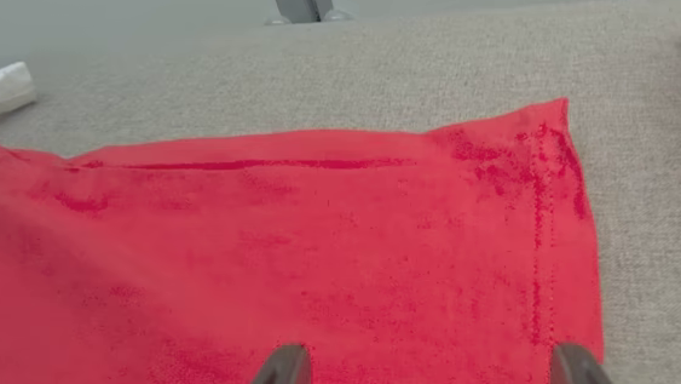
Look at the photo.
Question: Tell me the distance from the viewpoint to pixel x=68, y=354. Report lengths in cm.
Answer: The depth is 17.1 cm.

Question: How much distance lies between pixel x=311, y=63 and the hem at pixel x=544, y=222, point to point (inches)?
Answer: About 6.7 in apart.

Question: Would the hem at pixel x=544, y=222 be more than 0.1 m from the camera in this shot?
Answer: yep

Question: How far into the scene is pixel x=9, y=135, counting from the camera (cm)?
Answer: Maybe 29.8 cm.

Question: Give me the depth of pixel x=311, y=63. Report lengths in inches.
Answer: Looks like 12.1 in.

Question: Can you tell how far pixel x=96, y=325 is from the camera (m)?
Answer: The depth is 0.178 m.

